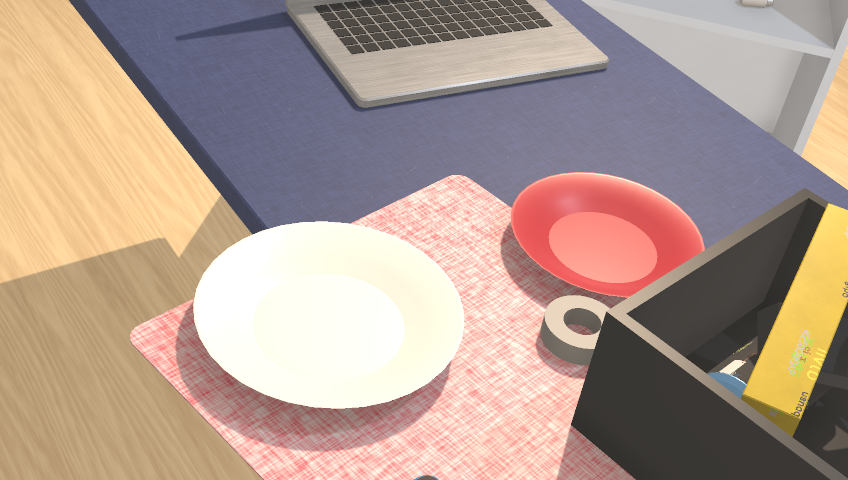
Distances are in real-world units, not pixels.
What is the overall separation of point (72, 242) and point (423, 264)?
4.511 ft

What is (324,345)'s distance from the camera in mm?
870

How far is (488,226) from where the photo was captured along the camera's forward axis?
1.020m

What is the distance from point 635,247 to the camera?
40.02 inches

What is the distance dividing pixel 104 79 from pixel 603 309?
1.934 metres

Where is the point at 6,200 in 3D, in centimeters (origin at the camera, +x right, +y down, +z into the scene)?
(-83.5, -7.9, 220.1)

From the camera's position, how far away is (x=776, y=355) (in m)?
0.751

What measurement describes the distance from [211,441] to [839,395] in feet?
3.773

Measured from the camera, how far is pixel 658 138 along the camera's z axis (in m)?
1.177

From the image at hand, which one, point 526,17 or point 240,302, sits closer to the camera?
point 240,302

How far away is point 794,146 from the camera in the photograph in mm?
1905

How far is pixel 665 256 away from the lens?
3.303ft

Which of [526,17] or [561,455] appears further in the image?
[526,17]

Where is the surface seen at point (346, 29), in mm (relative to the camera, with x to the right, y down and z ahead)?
(-88, -239, 1249)

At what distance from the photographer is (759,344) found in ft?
2.687

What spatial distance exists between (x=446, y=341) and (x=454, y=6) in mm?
582

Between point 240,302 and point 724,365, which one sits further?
point 240,302
